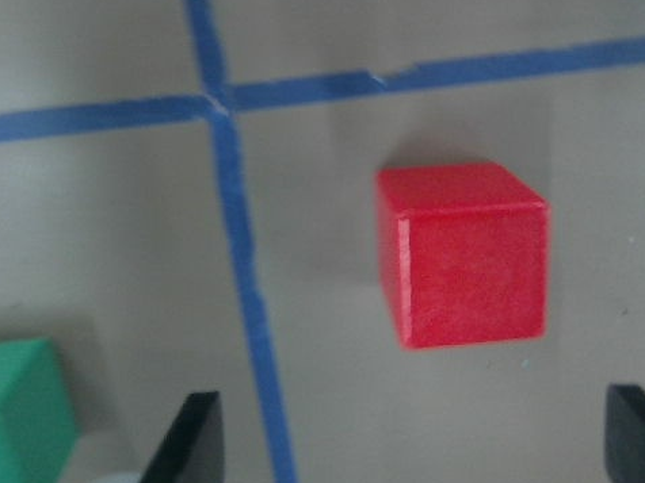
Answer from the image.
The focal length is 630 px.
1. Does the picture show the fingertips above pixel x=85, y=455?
Yes
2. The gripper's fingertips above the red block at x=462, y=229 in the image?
No
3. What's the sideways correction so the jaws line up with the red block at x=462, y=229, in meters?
Right 0.019 meters
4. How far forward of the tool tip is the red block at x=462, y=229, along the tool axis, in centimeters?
3.8 centimeters
